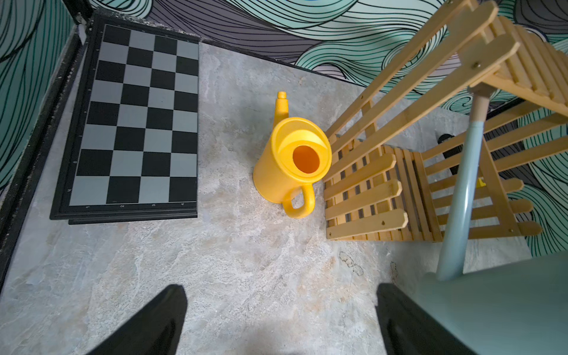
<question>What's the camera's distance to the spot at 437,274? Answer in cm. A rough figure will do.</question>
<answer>32 cm.</answer>
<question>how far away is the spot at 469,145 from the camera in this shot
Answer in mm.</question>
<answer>296 mm.</answer>
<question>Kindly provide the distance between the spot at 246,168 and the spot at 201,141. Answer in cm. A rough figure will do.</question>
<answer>9 cm.</answer>
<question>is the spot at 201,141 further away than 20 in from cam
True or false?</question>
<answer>False.</answer>
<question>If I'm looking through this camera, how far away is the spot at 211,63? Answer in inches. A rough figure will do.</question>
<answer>16 in.</answer>
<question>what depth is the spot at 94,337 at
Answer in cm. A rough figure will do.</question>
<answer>24 cm.</answer>
